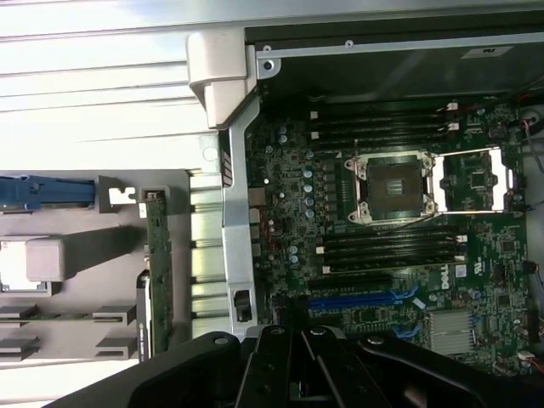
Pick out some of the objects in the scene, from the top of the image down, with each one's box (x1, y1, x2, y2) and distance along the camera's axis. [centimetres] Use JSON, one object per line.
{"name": "open metal computer case", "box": [187, 10, 544, 371], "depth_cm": 35.0}
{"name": "green computer motherboard", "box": [246, 98, 538, 375], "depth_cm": 35.2}
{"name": "green circuit board", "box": [246, 99, 532, 375], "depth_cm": 35.9}
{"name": "blue plastic part", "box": [0, 175, 95, 211], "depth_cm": 22.7}
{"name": "gray plastic block", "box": [95, 175, 124, 214], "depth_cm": 33.2}
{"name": "green circuit board", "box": [140, 192, 173, 355], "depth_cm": 31.1}
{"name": "gray plastic block", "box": [26, 226, 143, 282], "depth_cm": 22.5}
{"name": "blue plastic part", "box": [309, 286, 418, 310], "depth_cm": 35.1}
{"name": "gray plastic block", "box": [93, 305, 136, 326], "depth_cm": 34.3}
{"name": "silver metal heatsink", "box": [430, 309, 473, 355], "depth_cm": 35.4}
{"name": "blue plastic part", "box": [392, 324, 422, 339], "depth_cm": 35.4}
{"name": "gray plastic block", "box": [96, 337, 137, 360], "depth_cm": 34.4}

